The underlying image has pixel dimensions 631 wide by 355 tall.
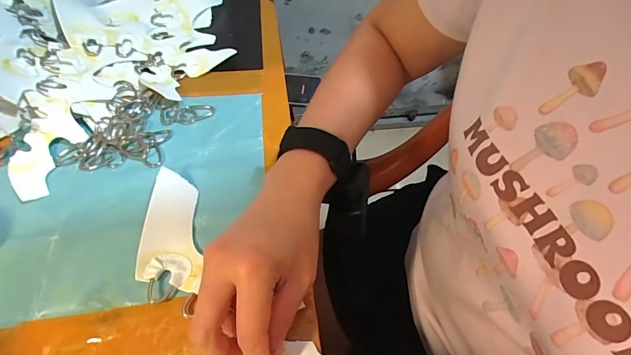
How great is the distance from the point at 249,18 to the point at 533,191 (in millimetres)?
505

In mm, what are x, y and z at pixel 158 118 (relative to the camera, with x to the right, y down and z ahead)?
(-170, -64, 403)

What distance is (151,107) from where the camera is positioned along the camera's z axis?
40.9 cm

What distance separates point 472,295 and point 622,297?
0.12 metres

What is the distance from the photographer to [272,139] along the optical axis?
1.268 feet

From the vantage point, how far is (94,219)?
0.32 metres

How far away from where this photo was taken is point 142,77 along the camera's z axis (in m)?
0.42

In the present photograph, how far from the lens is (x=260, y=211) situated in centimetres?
26.7

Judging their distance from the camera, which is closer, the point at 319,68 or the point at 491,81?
the point at 491,81

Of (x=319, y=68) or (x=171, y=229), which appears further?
(x=319, y=68)

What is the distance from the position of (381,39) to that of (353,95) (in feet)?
0.22

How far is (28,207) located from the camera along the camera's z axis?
0.33 m

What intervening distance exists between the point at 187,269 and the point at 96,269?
0.07 metres

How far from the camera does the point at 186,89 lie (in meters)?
0.43

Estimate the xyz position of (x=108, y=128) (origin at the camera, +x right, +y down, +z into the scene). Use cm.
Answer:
(-20.9, -4.9, 37.6)

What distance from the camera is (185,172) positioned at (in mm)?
361

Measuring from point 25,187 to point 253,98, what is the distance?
23.3cm

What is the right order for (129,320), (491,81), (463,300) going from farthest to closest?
(463,300) → (129,320) → (491,81)

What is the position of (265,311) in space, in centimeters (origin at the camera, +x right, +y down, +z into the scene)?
(-3.0, 8.3, 22.9)

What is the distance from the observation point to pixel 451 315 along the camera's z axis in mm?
330

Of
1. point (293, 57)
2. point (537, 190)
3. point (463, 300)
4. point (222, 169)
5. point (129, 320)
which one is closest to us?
point (537, 190)

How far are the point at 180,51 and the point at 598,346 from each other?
478mm

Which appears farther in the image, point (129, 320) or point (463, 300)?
point (463, 300)
